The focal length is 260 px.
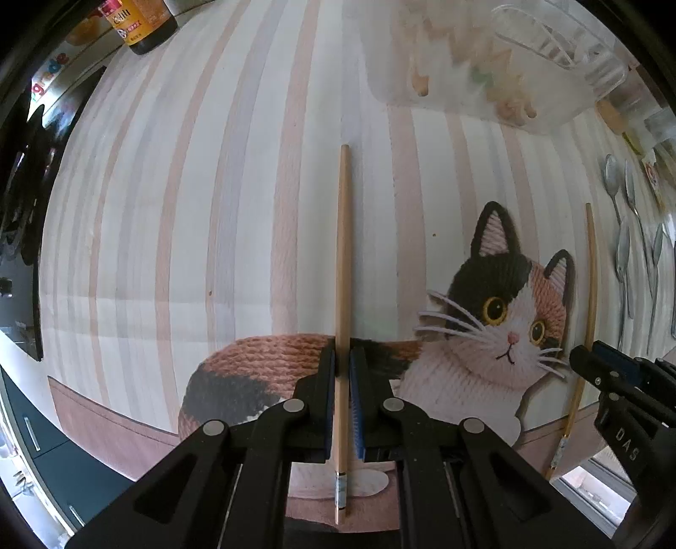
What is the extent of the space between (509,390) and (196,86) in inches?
12.18

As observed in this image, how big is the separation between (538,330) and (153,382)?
25.0 cm

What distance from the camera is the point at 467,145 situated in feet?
0.43

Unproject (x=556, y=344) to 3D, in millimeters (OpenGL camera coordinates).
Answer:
(147, -39, -127)

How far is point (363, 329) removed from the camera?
0.13m

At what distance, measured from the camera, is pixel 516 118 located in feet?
0.43

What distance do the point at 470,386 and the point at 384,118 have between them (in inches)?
6.53

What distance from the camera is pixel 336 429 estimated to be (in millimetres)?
126

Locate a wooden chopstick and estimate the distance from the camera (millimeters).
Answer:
(343, 253), 128 millimeters

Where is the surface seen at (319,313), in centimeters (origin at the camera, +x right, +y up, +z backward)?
(-1.0, -1.4, -12.8)

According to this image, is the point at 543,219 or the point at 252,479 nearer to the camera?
the point at 252,479

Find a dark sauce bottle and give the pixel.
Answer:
[141, 23]

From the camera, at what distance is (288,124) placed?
131mm

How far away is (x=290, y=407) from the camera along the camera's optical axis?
0.07m

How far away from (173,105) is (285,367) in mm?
209

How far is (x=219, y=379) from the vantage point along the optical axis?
0.13m

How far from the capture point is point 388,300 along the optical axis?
12.8cm

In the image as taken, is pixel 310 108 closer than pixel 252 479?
No
